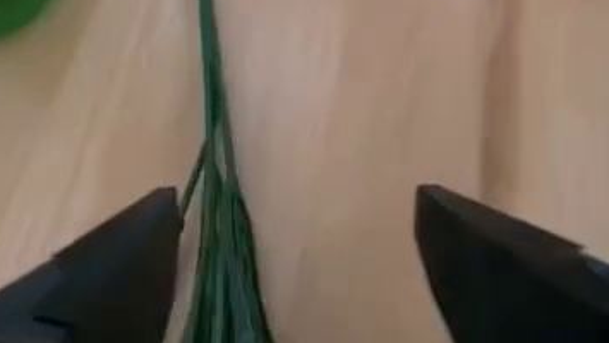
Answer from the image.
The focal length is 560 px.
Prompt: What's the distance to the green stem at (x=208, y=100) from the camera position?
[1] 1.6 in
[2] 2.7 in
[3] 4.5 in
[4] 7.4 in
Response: 4

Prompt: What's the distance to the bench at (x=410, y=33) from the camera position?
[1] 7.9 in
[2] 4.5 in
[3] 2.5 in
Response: 1

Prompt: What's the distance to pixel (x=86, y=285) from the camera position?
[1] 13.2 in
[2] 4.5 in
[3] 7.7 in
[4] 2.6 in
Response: 4

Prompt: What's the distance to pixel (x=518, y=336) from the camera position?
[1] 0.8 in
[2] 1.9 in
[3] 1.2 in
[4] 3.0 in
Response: 4

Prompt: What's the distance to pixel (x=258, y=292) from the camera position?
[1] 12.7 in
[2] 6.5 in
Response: 2

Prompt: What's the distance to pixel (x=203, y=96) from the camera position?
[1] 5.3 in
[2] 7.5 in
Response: 2

